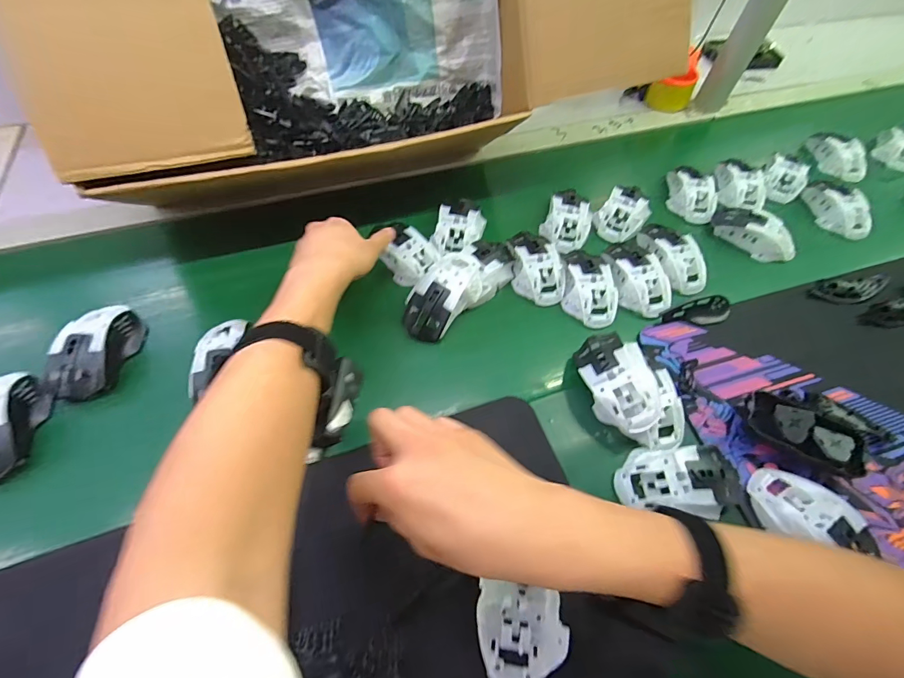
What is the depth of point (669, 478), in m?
0.370
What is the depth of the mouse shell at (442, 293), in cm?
48.6
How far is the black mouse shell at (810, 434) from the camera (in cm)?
41.7
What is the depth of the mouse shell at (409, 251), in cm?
52.6
